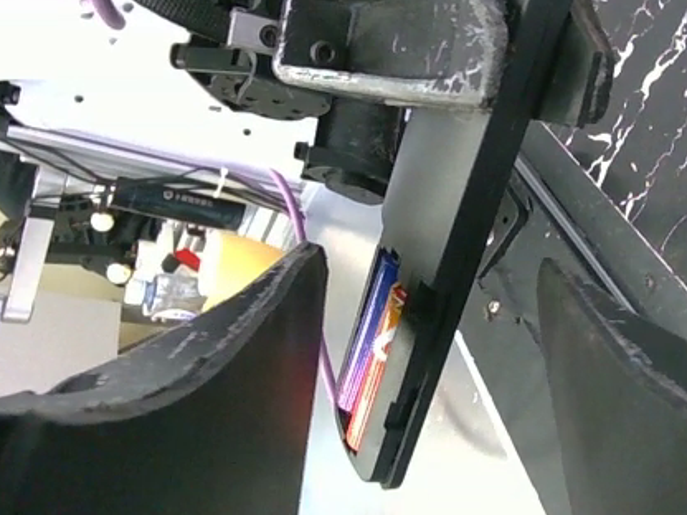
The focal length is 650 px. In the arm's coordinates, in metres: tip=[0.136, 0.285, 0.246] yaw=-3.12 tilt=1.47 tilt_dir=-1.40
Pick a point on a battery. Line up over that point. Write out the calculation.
Battery: at (385, 268)
Going straight down, the gripper lands at: (426, 276)
Error right in the image ≈ -0.003 m
Error up in the image ≈ 0.001 m
Image right, in the arm's axes = (cos(yaw), sin(yaw)) = (cos(-3.12), sin(-3.12)) = (-1.000, -0.022)
Image up, in the arm's axes = (-sin(yaw), cos(yaw)) = (0.022, -1.000)
Move = error right × image right + error up × image up = -0.003 × (-1.000, -0.022) + 0.001 × (0.022, -1.000) = (0.003, -0.001) m
New position = tip + move = (0.136, 0.285) + (0.003, -0.001) = (0.139, 0.284) m
Distance to move = √(0.003² + (-0.001)²) = 0.003 m
Lined up before the move (within 0.02 m)? 0.003 < 0.02, so yes
